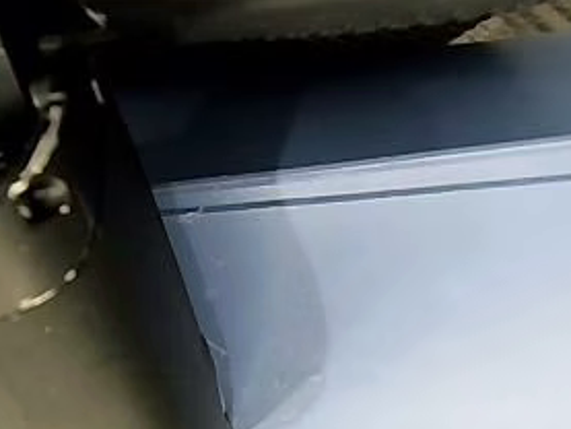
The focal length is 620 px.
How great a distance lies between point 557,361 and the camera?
0.108 meters

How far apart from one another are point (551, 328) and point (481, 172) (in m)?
0.032

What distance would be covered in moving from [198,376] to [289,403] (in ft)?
0.142

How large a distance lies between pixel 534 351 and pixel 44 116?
0.086 meters

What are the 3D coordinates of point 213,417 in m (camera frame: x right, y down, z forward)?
(-0.009, 0.027, 0.080)

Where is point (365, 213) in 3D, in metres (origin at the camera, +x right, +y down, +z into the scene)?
(0.011, 0.000, 0.091)

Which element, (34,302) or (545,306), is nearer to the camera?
(34,302)

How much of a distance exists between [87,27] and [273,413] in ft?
0.271

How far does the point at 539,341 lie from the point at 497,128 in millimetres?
37

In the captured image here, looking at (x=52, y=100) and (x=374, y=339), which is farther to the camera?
(x=374, y=339)

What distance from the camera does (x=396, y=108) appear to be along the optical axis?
3.67 inches

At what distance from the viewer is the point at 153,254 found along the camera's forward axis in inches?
2.79

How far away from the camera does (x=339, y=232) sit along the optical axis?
0.304 ft

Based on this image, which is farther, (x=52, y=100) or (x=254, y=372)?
(x=254, y=372)

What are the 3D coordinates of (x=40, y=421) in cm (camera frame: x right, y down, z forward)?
(-2.6, 2.2, 6.2)

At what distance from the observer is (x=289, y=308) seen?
0.101 metres

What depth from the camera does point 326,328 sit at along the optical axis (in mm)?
104

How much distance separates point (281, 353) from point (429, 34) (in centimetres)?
5.6

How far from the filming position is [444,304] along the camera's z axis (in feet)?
0.331

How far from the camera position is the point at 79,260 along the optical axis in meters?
0.058

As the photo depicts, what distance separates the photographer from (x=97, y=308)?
2.38 inches
